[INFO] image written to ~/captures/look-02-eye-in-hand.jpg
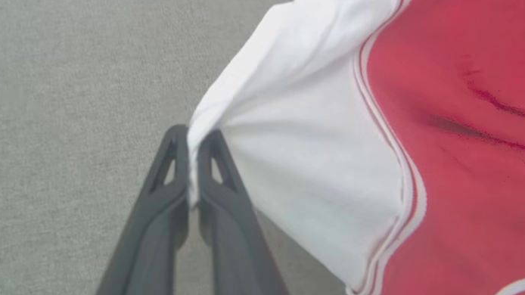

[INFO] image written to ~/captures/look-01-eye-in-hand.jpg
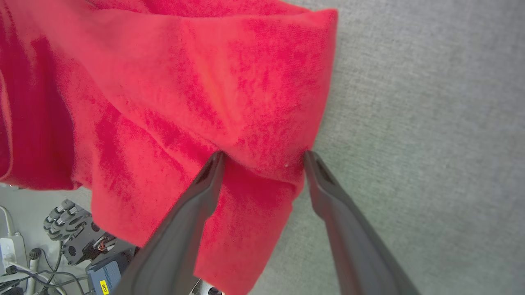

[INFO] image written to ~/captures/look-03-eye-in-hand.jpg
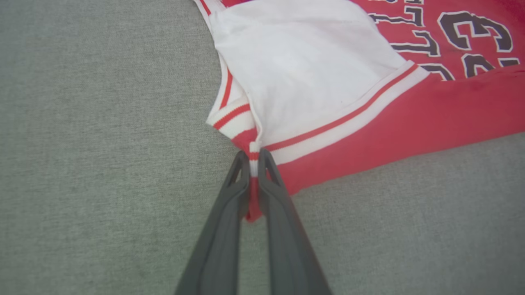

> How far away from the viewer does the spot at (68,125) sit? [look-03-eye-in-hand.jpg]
Somewhere near 0.140 m.
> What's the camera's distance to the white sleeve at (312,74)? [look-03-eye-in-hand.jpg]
Roughly 0.146 m from the viewpoint.
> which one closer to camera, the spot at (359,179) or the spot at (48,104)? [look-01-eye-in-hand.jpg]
The spot at (359,179) is closer.
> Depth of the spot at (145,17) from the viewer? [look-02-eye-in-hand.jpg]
Around 0.343 m.
